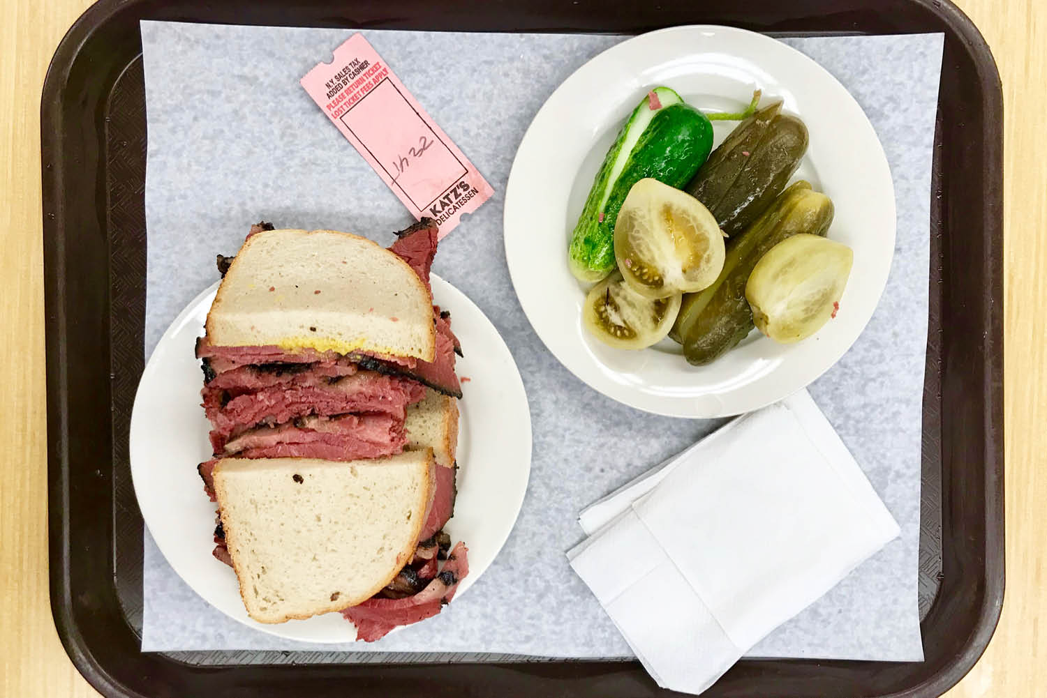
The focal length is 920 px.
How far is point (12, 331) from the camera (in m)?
0.470
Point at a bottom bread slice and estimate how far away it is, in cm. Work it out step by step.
Location: (320, 528)
Edges: (230, 551), (431, 497)
Apparent span = √((431 − 230)² + (551 − 497)²) = 208 px
Actual span ≈ 9.3 cm
Distance from the camera = focal length × actual span ÷ apparent span = 920 × 9.3 ÷ 208 = 41.1 cm
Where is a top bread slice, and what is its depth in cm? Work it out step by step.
Location: (322, 296)
Edges: (220, 288), (431, 307)
Apparent span = √((431 − 220)² + (307 − 288)²) = 212 px
Actual span ≈ 9.4 cm
Distance from the camera = focal length × actual span ÷ apparent span = 920 × 9.4 ÷ 212 = 40.8 cm
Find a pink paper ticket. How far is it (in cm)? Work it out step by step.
Location: (397, 134)
Edges: (332, 61), (466, 211)
Apparent span = √((466 − 332)² + (211 − 61)²) = 201 px
Actual span ≈ 10.3 cm
Distance from the camera = focal length × actual span ÷ apparent span = 920 × 10.3 ÷ 201 = 47.1 cm
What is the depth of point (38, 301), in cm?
47.1
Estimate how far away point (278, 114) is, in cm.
46.8
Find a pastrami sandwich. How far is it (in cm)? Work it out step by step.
Location: (332, 426)
Edges: (316, 231), (360, 636)
Apparent span = √((360 − 316)² + (636 − 231)²) = 407 px
Actual span ≈ 18.1 cm
Distance from the camera = focal length × actual span ÷ apparent span = 920 × 18.1 ÷ 407 = 40.9 cm
